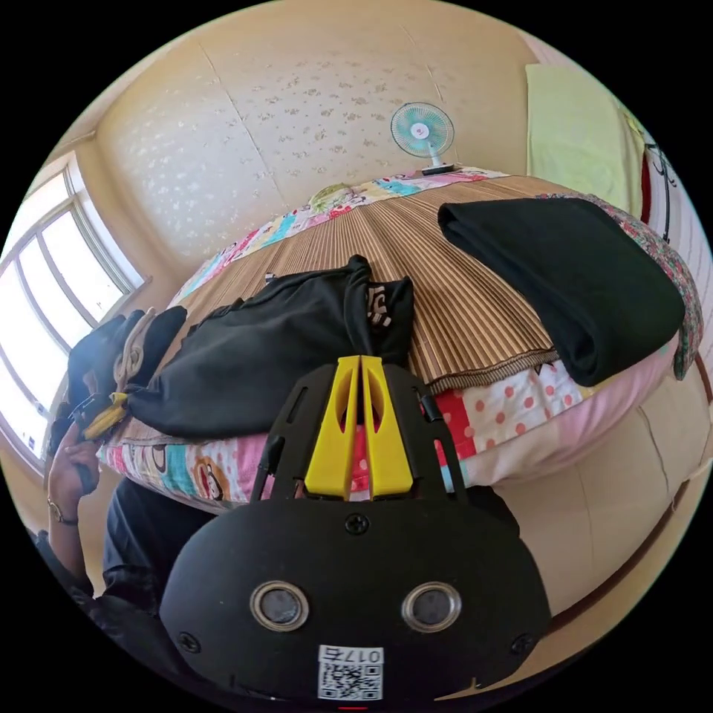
What's the z-distance of the surface at (217, 243) from the camera in m? Format: JSON -> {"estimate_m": 1.47}
what's the real distance the surface at (243, 203) to the surface at (272, 521)
[m] Format: JSON -> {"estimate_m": 2.01}
Tell me the distance between the surface at (196, 220) and the surface at (206, 220). [m] Format: JSON -> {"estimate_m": 0.10}
the depth at the surface at (302, 463) in m? Format: JSON -> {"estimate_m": 0.07}
Farther one, the surface at (272, 521) or the surface at (196, 220)? Format: JSON -> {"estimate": "surface at (196, 220)"}
Could you check which is nearer to the camera, the surface at (206, 220) or the surface at (327, 471)? Format: JSON -> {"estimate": "surface at (327, 471)"}
Between the surface at (327, 471) and the surface at (302, 463), how far is it in m? Format: JSON -> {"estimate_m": 0.01}
